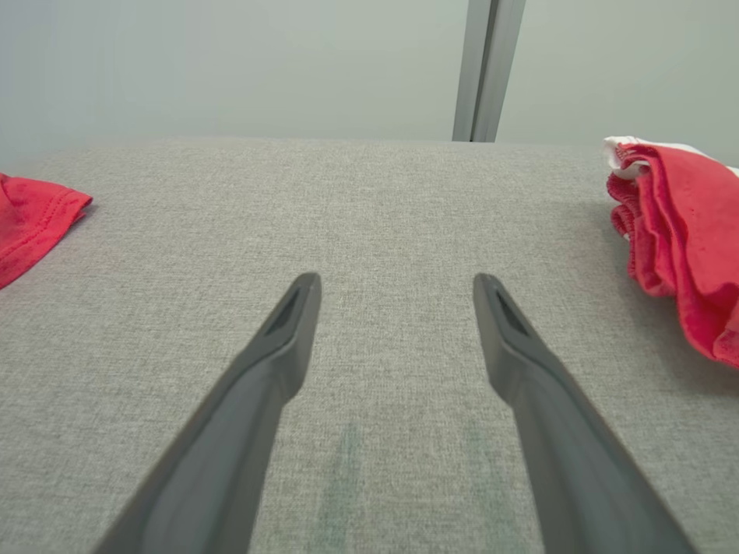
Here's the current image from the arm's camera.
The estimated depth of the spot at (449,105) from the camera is 61 centimetres.
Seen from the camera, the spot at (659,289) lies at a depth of 16 centimetres.
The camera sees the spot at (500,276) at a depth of 21 centimetres.
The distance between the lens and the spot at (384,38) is 54 centimetres.
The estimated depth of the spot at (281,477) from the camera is 14 centimetres.
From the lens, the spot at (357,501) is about 13 centimetres away.
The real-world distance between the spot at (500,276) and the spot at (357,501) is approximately 13 centimetres.
